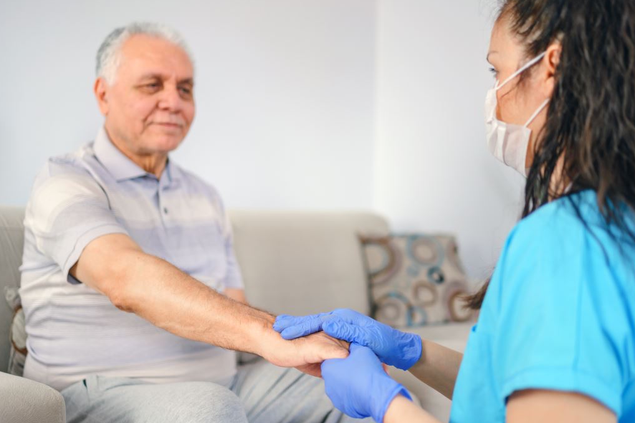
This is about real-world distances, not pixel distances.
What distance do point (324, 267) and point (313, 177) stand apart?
2.18 ft

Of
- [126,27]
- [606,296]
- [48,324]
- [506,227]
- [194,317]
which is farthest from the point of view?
[506,227]

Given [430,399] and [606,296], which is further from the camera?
[430,399]

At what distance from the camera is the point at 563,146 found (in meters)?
0.78

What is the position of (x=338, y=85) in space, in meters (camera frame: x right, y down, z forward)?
(0.10, -0.61, 2.91)

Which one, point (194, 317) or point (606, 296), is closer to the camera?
point (606, 296)

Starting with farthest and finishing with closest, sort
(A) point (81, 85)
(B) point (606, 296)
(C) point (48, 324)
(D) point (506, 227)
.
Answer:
1. (D) point (506, 227)
2. (A) point (81, 85)
3. (C) point (48, 324)
4. (B) point (606, 296)

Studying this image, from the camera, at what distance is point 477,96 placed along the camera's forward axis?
2.61m

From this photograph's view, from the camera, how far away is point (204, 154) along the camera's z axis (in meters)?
2.39

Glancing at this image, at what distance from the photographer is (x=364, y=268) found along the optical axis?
2370 millimetres

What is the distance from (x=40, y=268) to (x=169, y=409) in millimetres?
541

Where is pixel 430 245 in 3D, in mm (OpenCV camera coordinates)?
(461, 137, 2479)

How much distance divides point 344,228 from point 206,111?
2.34 feet

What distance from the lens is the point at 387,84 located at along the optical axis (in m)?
3.07

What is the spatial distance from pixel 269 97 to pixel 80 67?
0.83m

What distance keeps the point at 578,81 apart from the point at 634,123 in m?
0.08

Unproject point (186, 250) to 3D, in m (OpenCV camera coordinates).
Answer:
(-0.34, 0.10, 1.57)

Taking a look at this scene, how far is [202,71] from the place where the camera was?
239cm

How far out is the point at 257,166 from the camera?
259cm

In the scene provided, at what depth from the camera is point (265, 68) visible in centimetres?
261

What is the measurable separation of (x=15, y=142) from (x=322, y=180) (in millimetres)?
1349

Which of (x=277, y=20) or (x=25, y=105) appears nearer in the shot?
(x=25, y=105)

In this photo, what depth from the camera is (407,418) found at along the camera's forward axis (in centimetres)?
74
